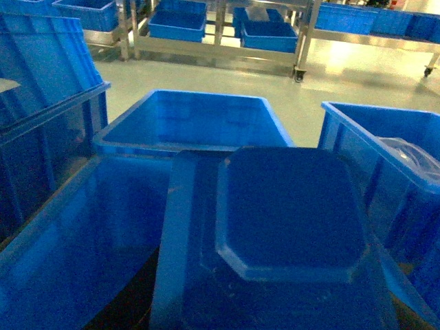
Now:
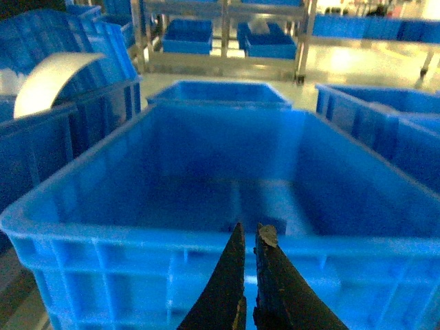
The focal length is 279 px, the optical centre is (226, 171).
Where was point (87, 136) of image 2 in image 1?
[8, 189]
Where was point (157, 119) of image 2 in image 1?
[101, 180]
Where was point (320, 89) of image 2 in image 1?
[326, 109]
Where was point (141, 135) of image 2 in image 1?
[58, 235]
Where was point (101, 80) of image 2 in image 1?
[37, 102]
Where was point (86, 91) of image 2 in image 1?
[7, 126]
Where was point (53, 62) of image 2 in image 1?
out of view
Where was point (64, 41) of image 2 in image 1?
out of view
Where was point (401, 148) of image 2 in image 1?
out of view
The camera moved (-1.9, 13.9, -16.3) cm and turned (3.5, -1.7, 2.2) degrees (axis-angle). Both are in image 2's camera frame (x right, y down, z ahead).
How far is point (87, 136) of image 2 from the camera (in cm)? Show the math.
Match in image 1: (8, 189)
Lens distortion: small
With the camera's turn undone = (8, 189) rotated by (-3.5, 1.7, -2.2) degrees = (21, 214)
Disparity in y = 214 − 136 = 78 px
Pixels from centre = 214 − 171 = 43 px
Depth = (focal length × move down − pixels from centre × move ahead) / disparity = (279 × 13.9 − 43 × (-16.3)) / 78 = (3878.1 − (-700.9)) / 78 = 4579 / 78 = 58.7 cm
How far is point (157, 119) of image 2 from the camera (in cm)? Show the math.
Match in image 1: (101, 180)
Lens distortion: small
With the camera's turn undone = (101, 180) rotated by (-3.5, 1.7, -2.2) degrees = (111, 201)
Disparity in y = 201 − 119 = 82 px
Pixels from centre = 201 − 171 = 30 px
Depth = (focal length × move down − pixels from centre × move ahead) / disparity = (279 × 13.9 − 30 × (-16.3)) / 82 = (3878.1 − (-489)) / 82 = 4367.1 / 82 = 53.3 cm
